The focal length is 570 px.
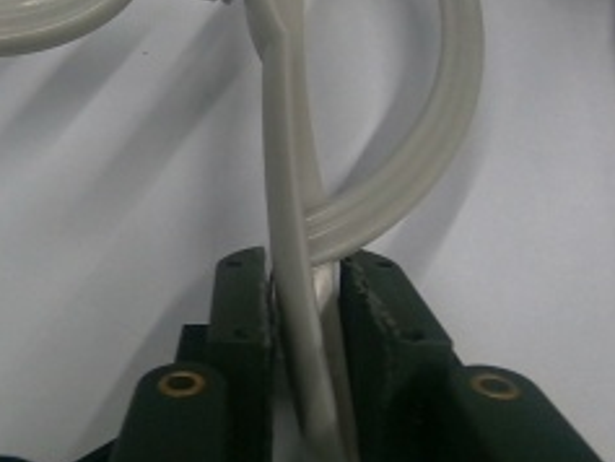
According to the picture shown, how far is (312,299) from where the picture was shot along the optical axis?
8.9 centimetres

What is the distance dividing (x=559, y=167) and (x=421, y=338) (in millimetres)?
82

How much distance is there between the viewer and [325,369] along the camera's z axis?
86 mm

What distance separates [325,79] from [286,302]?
7.4cm

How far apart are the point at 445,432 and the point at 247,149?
0.085 metres

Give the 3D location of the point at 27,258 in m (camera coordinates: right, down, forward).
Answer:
(-0.062, 0.006, 0.119)

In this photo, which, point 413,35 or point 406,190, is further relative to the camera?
point 413,35

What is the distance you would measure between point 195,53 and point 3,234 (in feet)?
0.215

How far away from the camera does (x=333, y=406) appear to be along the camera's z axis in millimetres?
85

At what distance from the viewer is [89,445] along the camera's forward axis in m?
0.104

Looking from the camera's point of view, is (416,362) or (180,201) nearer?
(416,362)

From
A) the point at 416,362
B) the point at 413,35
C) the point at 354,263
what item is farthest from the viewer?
the point at 413,35

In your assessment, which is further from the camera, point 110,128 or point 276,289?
point 110,128

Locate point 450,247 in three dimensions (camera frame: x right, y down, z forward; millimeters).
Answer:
(31, 4, 128)

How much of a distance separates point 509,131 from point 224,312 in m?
0.094

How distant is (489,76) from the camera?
0.148 meters

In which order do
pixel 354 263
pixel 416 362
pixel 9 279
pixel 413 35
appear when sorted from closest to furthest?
pixel 416 362
pixel 354 263
pixel 9 279
pixel 413 35

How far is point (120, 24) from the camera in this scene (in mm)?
147

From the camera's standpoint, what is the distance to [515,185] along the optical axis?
0.445 ft

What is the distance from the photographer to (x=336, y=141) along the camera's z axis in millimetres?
137

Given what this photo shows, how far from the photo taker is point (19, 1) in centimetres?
8.3

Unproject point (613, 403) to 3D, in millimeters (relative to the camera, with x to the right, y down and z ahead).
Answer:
(61, 35, 117)

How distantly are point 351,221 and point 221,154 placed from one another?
0.162 feet
